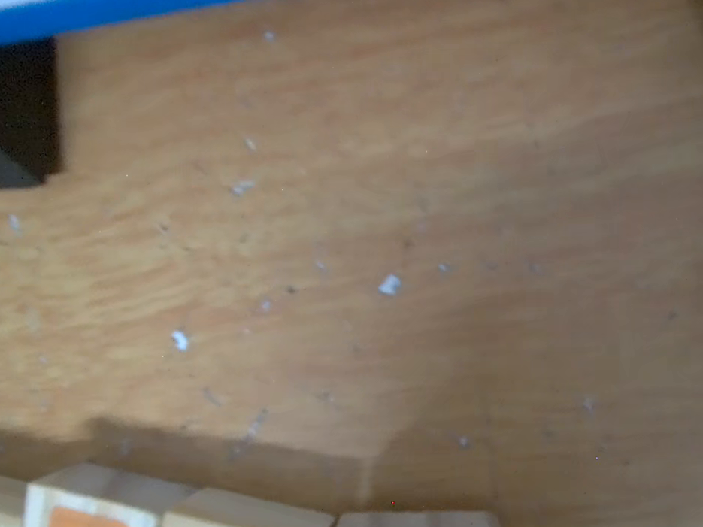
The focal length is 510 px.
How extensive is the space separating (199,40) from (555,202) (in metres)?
0.08

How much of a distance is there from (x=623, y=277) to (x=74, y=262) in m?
0.11

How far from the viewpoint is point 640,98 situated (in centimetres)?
9.1

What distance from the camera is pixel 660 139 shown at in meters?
0.09

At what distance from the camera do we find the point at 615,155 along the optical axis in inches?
3.61

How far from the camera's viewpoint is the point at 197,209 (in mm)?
112

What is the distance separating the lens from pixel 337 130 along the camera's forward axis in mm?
105

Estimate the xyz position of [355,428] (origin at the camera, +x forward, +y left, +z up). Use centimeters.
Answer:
(9.9, -0.1, -3.1)

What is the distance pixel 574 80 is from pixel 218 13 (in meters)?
0.07

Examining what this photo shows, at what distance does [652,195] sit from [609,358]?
0.095ft

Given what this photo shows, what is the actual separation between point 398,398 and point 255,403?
3.0 cm

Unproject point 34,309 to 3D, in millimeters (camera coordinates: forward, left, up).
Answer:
(120, 69, -10)

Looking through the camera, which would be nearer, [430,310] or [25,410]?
[430,310]

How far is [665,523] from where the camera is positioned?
8.3 centimetres

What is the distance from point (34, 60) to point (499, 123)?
9.6 cm

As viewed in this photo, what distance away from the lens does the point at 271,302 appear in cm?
10.6

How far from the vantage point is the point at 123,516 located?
93 millimetres

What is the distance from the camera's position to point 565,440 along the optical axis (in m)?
0.09

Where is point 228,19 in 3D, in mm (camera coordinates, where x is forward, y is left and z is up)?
(113, 24, 46)

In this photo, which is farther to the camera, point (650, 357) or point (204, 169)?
point (204, 169)
